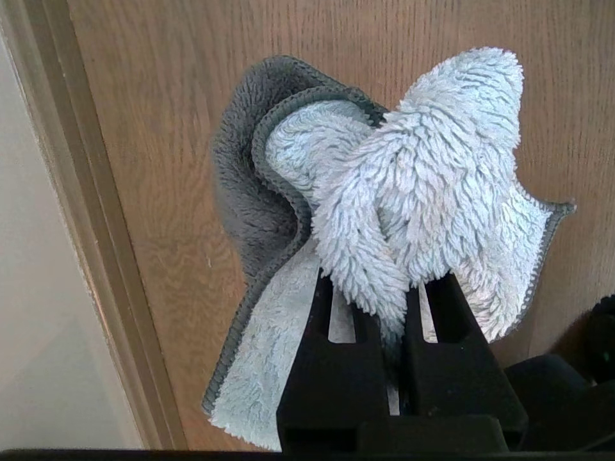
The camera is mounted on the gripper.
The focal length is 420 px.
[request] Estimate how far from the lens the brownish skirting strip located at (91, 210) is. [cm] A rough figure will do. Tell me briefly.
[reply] Roughly 44 centimeters from the viewpoint.
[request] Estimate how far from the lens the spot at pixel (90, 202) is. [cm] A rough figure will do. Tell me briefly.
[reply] Roughly 44 centimeters from the viewpoint.
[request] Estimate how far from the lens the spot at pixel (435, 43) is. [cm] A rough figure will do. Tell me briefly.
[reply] Roughly 40 centimeters from the viewpoint.
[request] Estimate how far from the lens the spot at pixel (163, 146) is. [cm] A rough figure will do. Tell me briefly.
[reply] Roughly 46 centimeters from the viewpoint.
